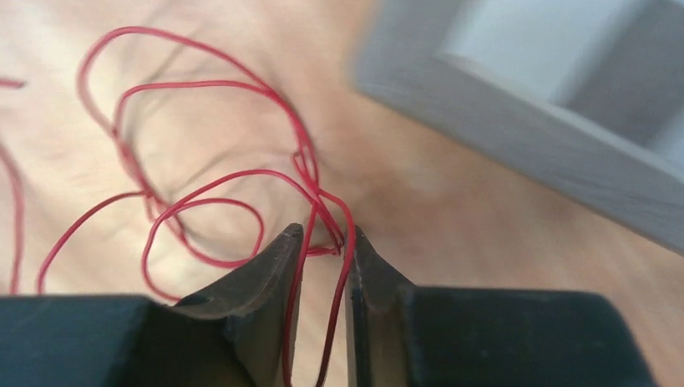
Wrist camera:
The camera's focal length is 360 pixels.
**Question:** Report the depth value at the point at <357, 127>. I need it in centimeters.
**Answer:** Approx. 13 centimeters

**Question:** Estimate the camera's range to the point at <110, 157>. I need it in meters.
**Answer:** Approx. 0.15 meters

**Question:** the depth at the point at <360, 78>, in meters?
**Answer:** Approx. 0.10 meters

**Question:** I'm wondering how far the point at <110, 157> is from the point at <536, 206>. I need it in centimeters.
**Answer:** Approx. 18 centimeters

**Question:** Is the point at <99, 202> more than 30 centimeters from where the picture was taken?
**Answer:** No

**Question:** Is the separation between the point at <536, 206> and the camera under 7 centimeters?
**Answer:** No

